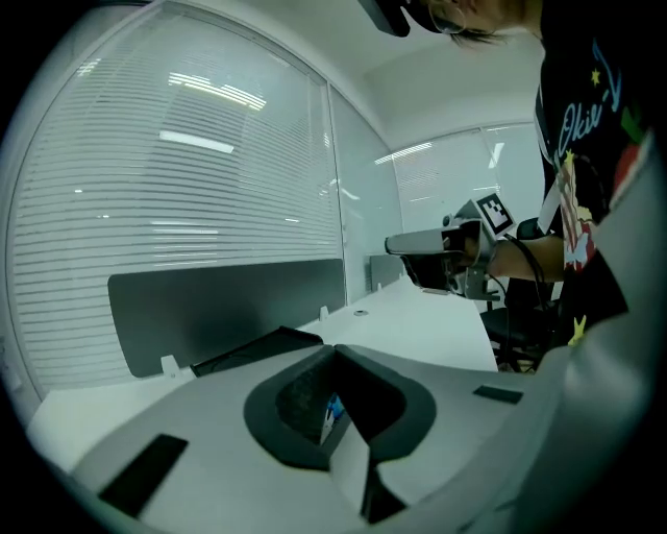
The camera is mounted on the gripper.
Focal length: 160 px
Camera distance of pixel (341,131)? around 79.9 cm
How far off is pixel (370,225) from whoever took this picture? around 100.6 cm
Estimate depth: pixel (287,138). around 51.9 cm
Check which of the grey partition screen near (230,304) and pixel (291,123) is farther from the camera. pixel (291,123)
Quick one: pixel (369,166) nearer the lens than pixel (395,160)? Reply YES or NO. YES
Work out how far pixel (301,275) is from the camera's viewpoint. around 52.9 cm
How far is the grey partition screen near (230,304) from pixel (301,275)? around 24.3 cm
